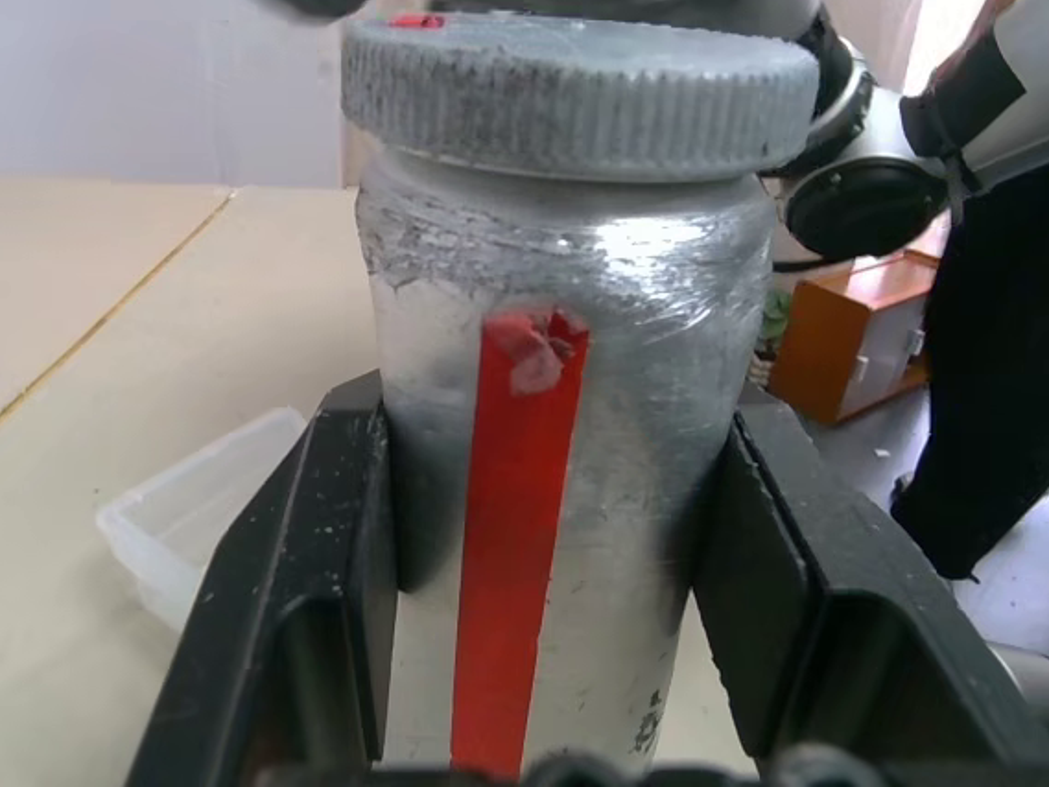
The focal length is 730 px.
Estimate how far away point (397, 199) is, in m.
0.067
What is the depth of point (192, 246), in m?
0.525
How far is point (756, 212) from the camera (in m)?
0.068
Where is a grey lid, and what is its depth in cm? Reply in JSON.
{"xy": [576, 85], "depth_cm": 5.7}
